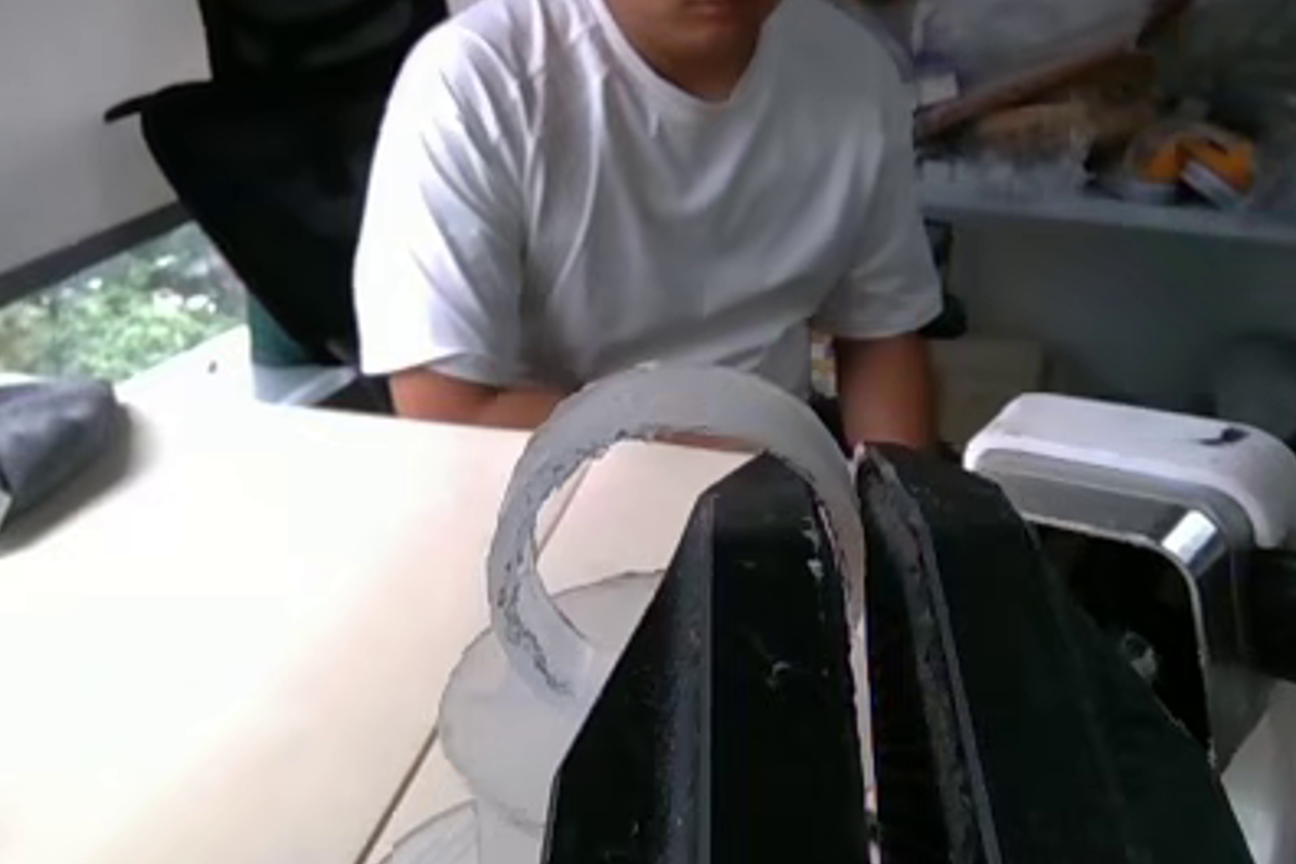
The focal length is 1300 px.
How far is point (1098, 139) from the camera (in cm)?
153.1
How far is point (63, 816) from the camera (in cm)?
43.9
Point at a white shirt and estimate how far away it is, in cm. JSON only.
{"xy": [580, 220], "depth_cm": 97.8}
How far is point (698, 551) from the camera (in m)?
0.082
